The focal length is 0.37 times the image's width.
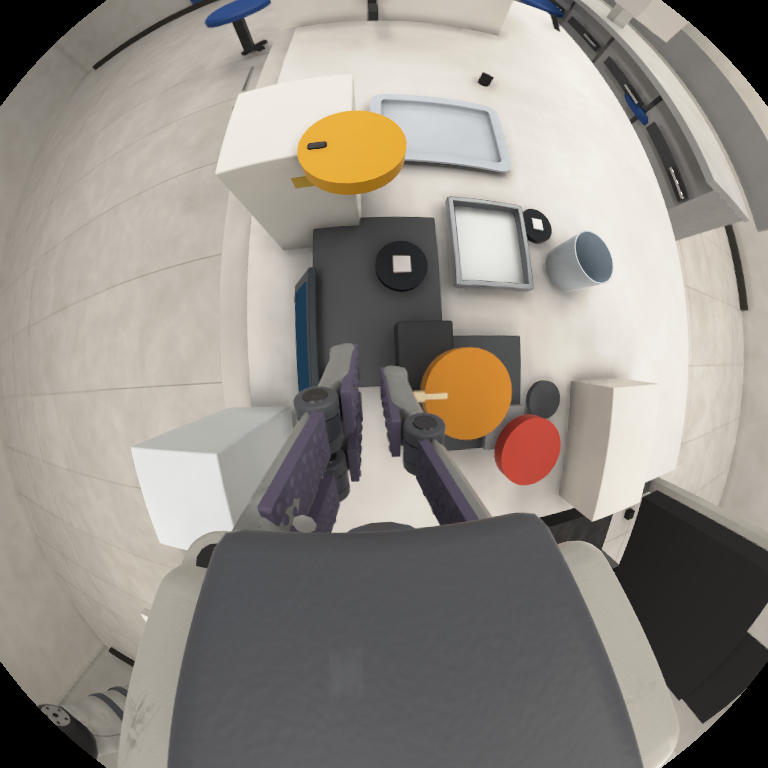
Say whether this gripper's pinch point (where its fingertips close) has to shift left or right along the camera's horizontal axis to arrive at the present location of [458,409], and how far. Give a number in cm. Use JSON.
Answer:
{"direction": "right", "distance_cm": 6.1}

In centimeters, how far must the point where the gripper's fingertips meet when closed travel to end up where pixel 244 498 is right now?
14.1

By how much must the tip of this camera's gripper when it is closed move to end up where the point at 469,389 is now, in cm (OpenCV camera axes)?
(6.9, -0.3, 7.3)

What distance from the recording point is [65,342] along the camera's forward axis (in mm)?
1064

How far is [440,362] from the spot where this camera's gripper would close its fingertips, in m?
0.087

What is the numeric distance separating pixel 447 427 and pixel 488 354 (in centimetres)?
6.3

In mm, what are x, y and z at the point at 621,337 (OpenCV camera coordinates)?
(382, -75, 344)

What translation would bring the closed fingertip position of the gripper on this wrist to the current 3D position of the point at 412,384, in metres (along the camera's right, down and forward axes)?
(0.031, -0.007, 0.113)

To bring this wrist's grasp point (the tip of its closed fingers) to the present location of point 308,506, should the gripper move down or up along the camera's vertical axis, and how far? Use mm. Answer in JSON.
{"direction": "down", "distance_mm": 26}

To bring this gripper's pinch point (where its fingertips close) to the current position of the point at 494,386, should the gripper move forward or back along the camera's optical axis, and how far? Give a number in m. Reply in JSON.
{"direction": "forward", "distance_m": 0.073}

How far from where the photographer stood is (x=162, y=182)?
1.005 m

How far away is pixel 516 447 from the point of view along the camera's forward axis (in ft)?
0.918

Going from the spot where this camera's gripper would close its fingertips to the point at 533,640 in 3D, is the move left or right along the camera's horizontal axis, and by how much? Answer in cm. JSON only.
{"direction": "right", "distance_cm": 1.6}

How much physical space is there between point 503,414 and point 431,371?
6.8cm

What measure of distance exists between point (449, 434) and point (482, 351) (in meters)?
0.067

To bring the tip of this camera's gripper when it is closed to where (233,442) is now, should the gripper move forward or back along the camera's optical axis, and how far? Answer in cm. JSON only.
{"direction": "forward", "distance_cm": 5.3}

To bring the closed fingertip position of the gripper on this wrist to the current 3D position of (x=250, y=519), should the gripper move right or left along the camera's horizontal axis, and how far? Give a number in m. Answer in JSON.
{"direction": "left", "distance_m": 0.023}

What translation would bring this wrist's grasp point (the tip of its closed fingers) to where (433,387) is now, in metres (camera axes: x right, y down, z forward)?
(0.042, -0.005, 0.072)

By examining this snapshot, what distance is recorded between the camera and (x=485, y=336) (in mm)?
302

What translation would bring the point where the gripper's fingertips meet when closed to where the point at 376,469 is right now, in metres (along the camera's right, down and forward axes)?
(-0.003, 0.100, 0.217)
